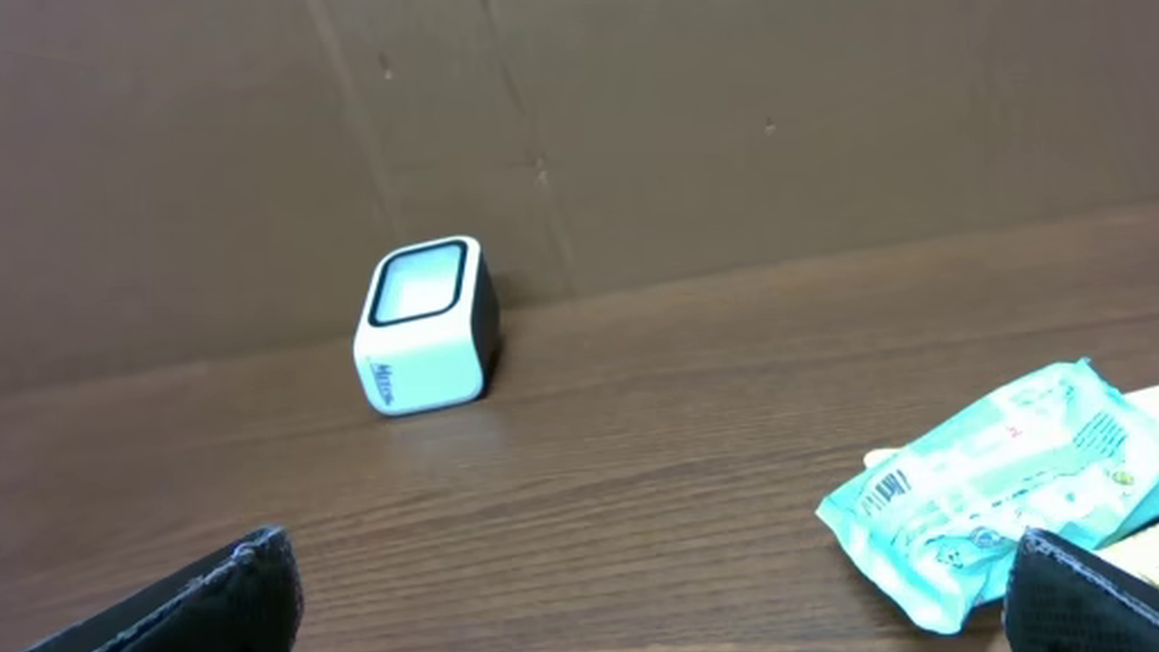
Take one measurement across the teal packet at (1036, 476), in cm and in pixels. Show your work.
True span ≈ 12.2 cm
Edges: (862, 572), (1149, 415)
Span in the image = √((1149 - 862)² + (572 - 415)²) = 327 px
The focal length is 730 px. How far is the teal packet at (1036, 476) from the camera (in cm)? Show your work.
Distance from the camera = focal length × true span / span in the image = 730 × 12.2 / 327 = 27.2 cm
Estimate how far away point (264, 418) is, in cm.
59.0
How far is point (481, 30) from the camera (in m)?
0.572
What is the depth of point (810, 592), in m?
0.312
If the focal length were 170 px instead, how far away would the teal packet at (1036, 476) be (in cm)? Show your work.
Distance from the camera = focal length × true span / span in the image = 170 × 12.2 / 327 = 6.3 cm
